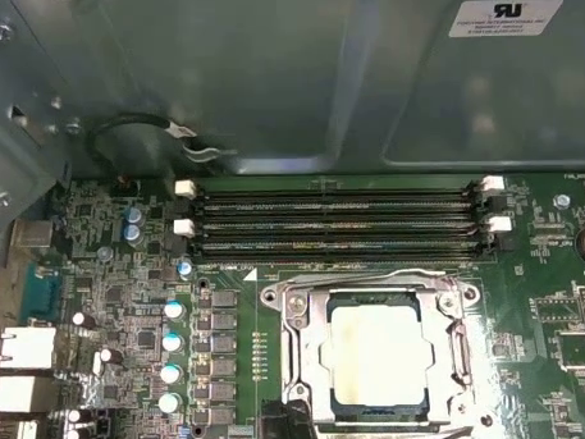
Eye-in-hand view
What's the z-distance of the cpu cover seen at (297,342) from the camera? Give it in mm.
229mm
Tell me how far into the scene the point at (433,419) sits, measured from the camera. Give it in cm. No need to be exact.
22cm
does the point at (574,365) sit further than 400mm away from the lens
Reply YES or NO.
NO
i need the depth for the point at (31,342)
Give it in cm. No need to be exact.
20cm
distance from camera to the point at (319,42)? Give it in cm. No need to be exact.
17cm
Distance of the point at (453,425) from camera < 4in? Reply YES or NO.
NO
